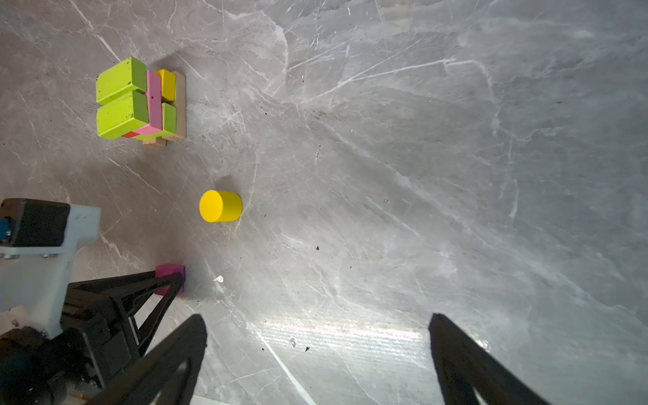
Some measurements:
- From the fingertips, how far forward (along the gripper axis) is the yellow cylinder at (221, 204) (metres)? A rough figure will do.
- 0.13 metres
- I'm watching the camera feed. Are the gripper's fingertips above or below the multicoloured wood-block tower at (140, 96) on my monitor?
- Below
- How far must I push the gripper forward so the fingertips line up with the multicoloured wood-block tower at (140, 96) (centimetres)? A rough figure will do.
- 20 centimetres
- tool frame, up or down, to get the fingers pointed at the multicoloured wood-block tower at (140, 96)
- Up
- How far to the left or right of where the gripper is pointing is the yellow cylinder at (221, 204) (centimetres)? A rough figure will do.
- Left 9 centimetres
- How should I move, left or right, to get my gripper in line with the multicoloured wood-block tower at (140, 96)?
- Left
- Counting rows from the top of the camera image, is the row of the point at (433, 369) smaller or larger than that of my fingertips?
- Larger
